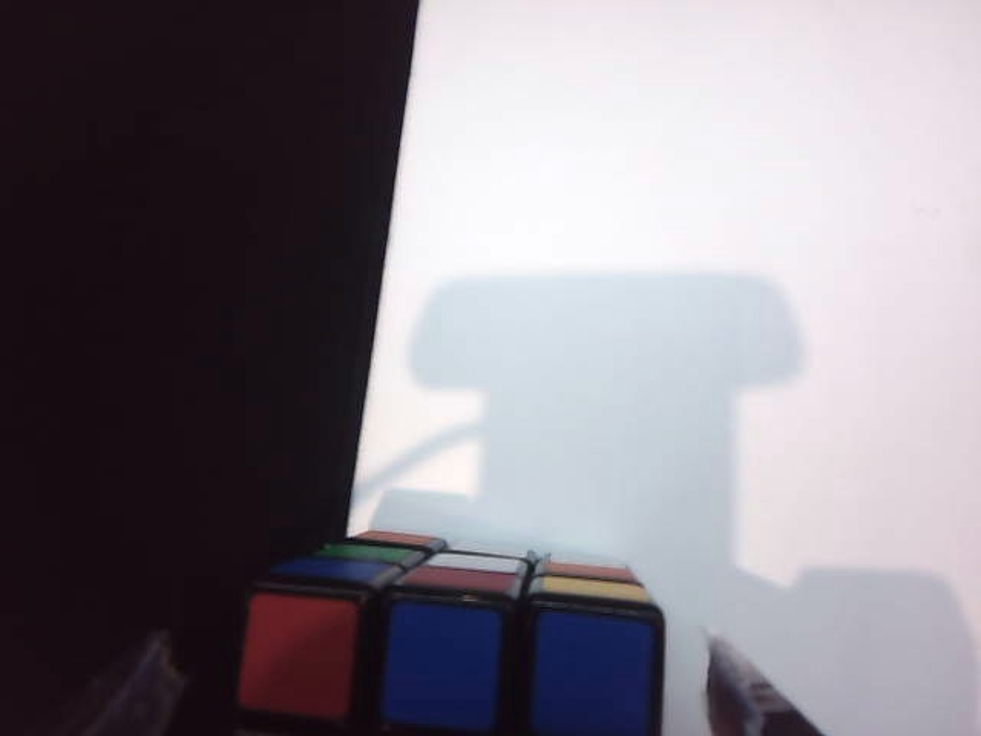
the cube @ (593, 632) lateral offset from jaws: Right: 2.2 centimeters.
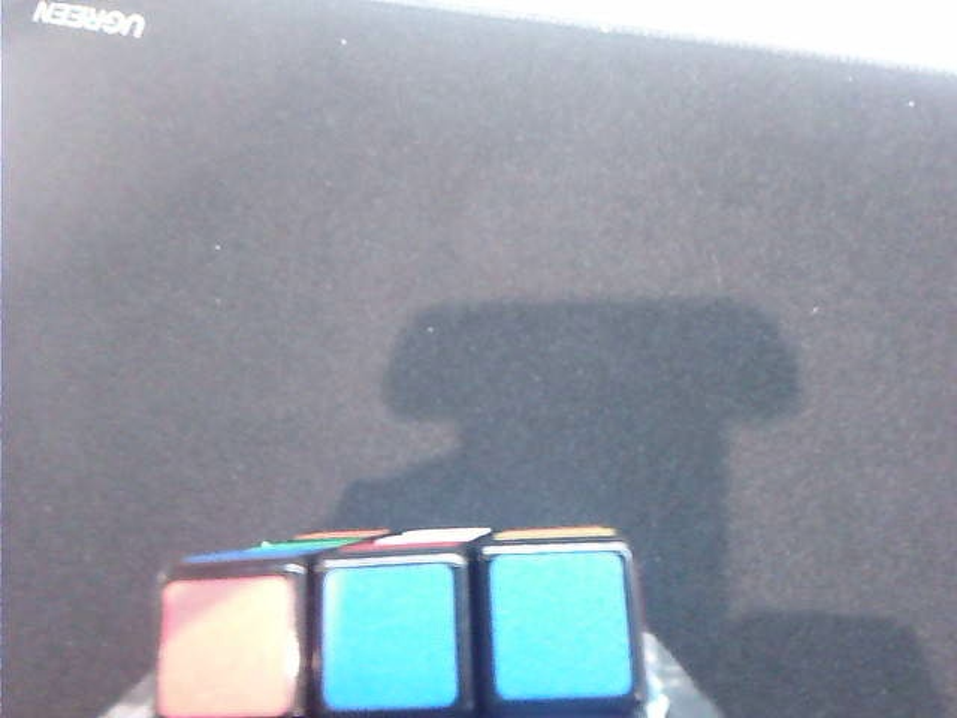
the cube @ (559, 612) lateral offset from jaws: Right: 1.8 centimeters.
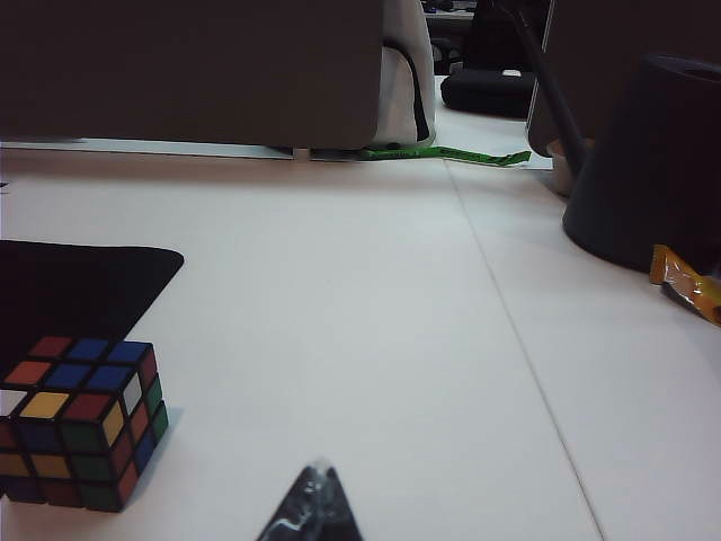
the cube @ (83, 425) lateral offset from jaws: Left: 11.3 centimeters.
